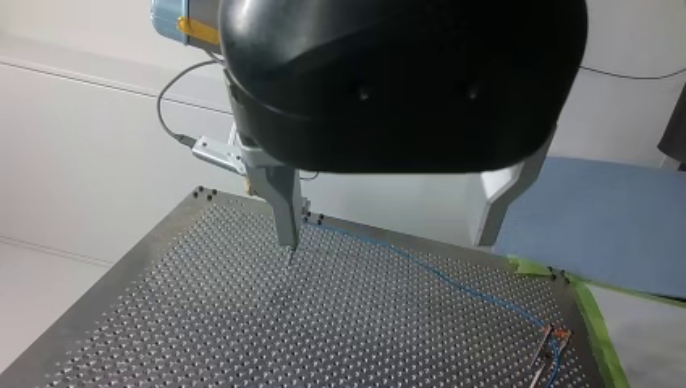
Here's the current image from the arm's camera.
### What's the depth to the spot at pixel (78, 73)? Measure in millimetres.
about 1524 millimetres

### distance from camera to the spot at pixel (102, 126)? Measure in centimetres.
about 158.8 centimetres

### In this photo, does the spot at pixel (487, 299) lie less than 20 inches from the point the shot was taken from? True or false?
false

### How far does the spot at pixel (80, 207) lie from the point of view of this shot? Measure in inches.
about 69.0 inches

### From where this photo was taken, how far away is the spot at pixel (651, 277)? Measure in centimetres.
about 108.8 centimetres

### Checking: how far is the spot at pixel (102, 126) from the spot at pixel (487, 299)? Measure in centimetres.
about 132.2 centimetres

